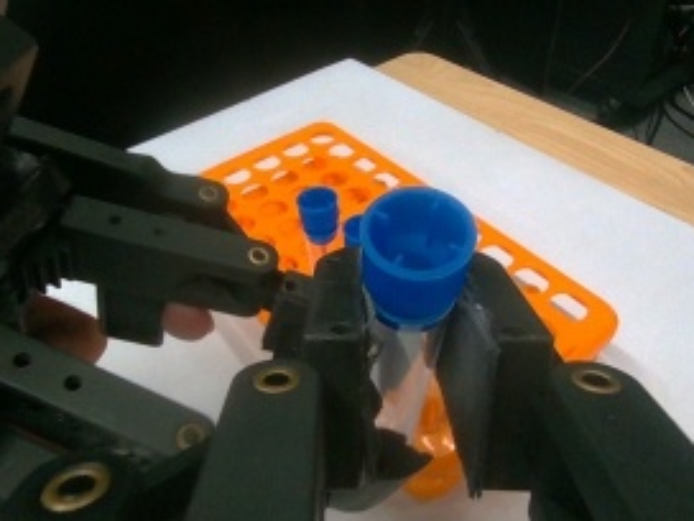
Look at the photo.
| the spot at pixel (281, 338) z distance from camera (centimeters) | 13.0 |
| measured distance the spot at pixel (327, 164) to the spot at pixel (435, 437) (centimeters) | 19.8 |
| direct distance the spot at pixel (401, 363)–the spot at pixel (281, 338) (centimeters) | 4.5 |
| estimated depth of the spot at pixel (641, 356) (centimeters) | 29.2 |
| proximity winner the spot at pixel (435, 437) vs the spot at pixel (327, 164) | spot at pixel (435, 437) |
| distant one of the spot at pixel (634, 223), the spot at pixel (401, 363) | spot at pixel (634, 223) |
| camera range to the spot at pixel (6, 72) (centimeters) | 9.2 |
